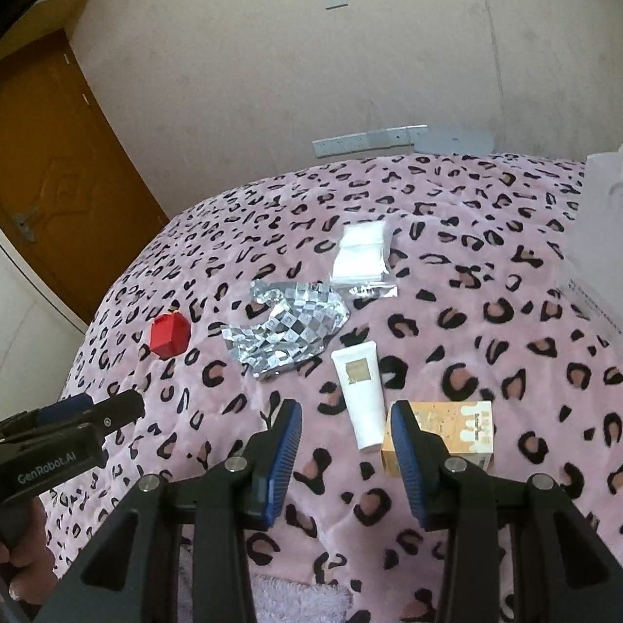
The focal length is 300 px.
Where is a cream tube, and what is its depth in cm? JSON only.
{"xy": [356, 361], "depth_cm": 28.2}
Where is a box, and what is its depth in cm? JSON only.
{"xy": [465, 425], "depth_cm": 19.1}
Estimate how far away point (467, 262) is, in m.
0.334
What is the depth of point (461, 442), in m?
0.181
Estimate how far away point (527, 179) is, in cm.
41.7
